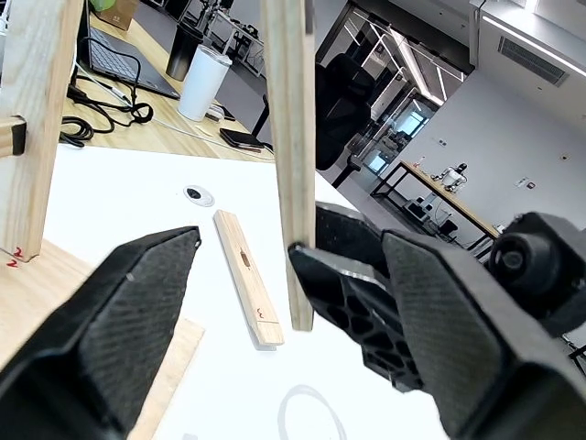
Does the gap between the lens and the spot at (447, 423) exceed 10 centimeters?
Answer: no
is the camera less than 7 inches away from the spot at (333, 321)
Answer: yes
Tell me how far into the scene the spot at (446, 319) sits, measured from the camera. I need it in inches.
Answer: 2.5 inches
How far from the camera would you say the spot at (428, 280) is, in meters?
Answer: 0.069 meters
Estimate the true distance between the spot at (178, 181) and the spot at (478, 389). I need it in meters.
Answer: 0.530 meters
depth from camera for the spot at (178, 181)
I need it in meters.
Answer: 0.510 meters
